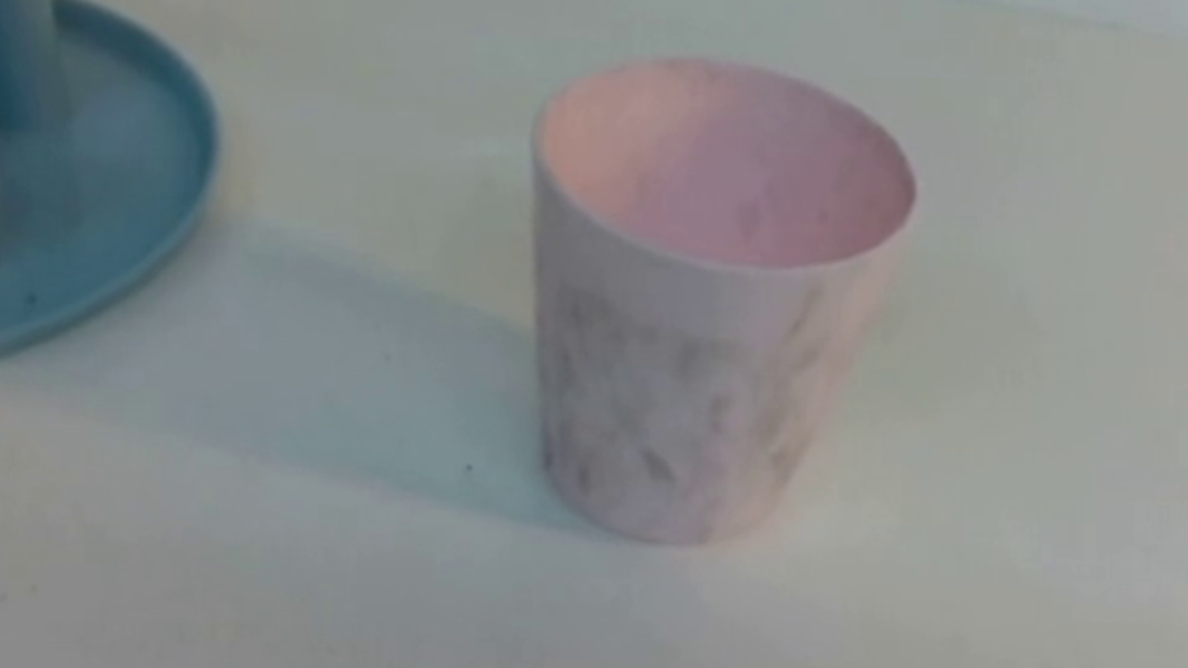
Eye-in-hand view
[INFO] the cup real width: 0.067 m
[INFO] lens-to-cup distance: 0.263 m
